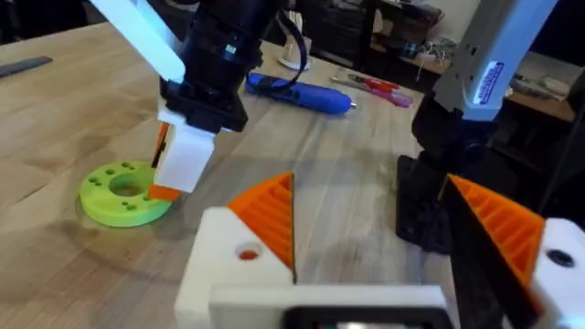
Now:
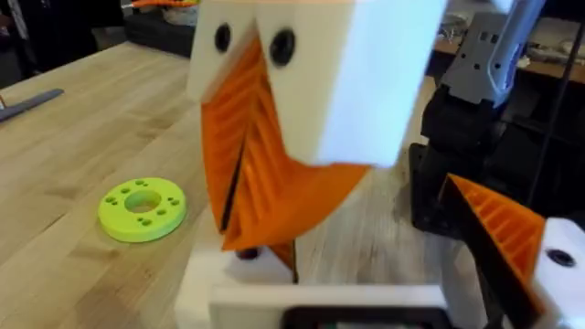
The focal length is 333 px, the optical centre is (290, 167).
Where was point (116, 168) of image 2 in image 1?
[102, 145]
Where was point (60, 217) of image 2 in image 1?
[38, 188]
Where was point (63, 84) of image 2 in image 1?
[52, 53]
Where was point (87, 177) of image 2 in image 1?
[70, 151]
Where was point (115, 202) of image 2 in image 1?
[99, 183]
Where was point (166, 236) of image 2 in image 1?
[150, 220]
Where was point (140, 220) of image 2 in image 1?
[125, 204]
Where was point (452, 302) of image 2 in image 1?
hidden
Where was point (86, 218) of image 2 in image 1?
[66, 193]
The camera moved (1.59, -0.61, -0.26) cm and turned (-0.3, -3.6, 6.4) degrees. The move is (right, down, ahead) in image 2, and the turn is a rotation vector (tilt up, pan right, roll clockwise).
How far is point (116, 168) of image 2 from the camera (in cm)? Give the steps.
In image 1: (102, 145)
Lens distortion: small
Corrected for the turn = (102, 145) rotated by (0.3, 3.6, -6.4) degrees = (127, 163)
Shift in x = 127 - 116 = 11 px
Pixels from centre = 127 - 290 = -163 px
Depth = (focal length · move right - pixels from centre · move ahead) / shift = (333 · 1.59 - (-163) · (-0.26)) / 11 = (529.47 - 42.38) / 11 = 487.09 / 11 = 44.3 cm
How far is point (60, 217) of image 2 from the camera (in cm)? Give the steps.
In image 1: (38, 188)
Lens distortion: small
Corrected for the turn = (38, 188) rotated by (0.3, 3.6, -6.4) degrees = (73, 211)
Shift in x = 73 - 60 = 13 px
Pixels from centre = 73 - 290 = -217 px
Depth = (focal length · move right - pixels from centre · move ahead) / shift = (333 · 1.59 - (-217) · (-0.26)) / 13 = (529.47 - 56.42) / 13 = 473.05 / 13 = 36.4 cm
